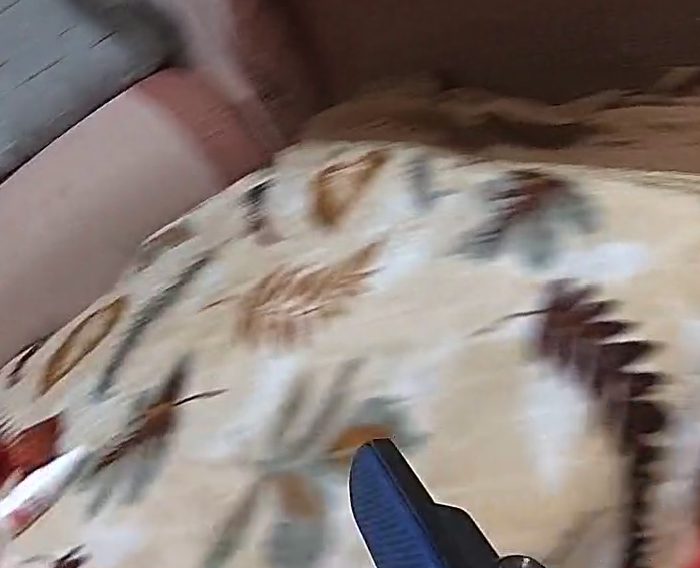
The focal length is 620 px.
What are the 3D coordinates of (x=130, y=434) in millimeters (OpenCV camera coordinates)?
(-175, 125, 471)

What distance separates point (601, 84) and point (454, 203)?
0.631ft

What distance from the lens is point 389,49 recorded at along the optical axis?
2.536 feet

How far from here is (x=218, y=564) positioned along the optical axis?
31.7cm

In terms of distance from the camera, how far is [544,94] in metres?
0.593

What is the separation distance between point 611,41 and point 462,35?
20.2cm

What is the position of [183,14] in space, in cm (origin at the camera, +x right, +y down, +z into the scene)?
(-25.2, -44.5, 91.6)

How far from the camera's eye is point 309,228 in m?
0.625

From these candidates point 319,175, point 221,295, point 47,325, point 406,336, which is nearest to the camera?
point 406,336

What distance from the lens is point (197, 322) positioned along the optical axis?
0.571 metres

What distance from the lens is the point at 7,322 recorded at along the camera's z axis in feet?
2.498

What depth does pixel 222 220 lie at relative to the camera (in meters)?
0.783

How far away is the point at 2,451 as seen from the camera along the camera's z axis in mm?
478

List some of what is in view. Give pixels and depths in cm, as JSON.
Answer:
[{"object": "white tube", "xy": [41, 490], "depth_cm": 43.4}]

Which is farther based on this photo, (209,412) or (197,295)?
(197,295)

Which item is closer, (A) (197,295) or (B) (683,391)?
(B) (683,391)

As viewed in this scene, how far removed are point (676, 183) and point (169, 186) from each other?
0.688m

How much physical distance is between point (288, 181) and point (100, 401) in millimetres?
361
